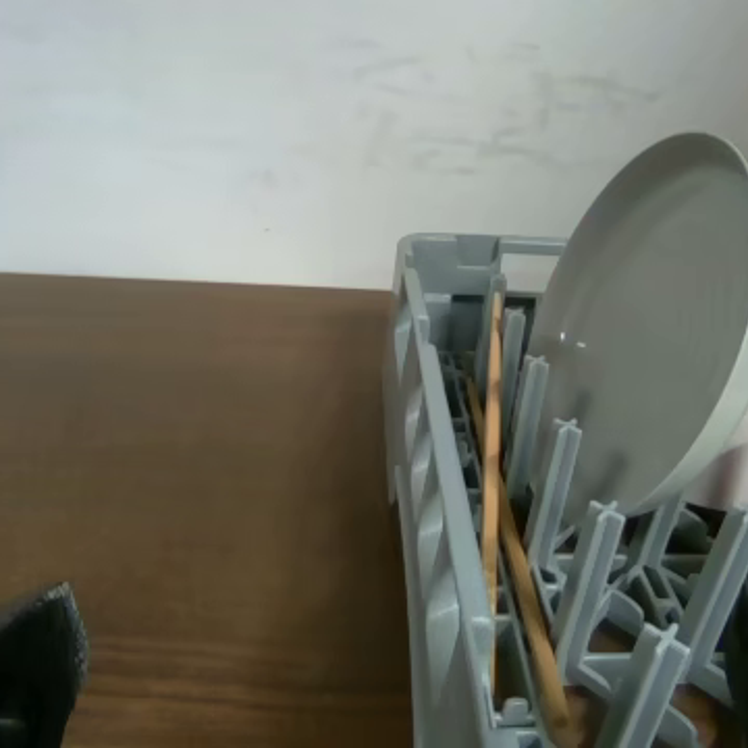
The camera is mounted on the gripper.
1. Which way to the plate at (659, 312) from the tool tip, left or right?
right
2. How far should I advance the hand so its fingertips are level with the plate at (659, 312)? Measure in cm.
23.0 cm
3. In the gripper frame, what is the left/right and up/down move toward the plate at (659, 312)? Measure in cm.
right by 12.0 cm, down by 3.5 cm
